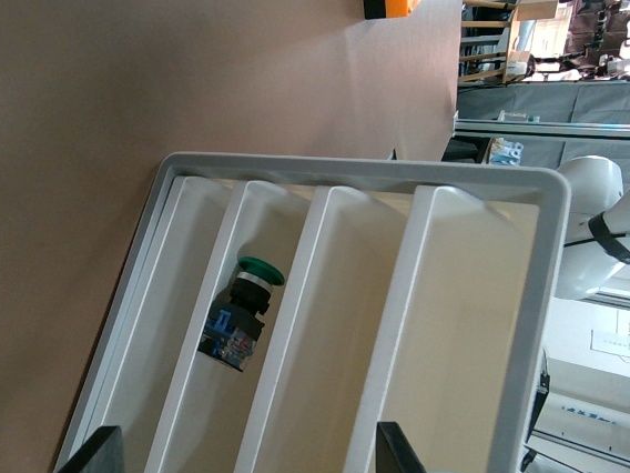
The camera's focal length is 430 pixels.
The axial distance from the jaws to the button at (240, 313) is 14 cm.
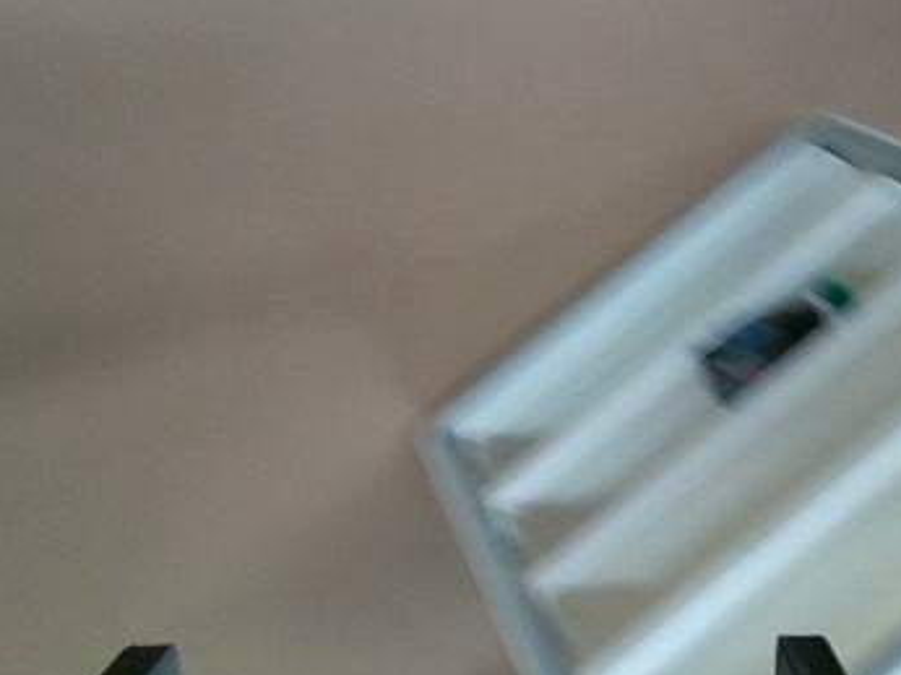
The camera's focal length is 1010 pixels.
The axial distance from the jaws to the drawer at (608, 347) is 39 cm.
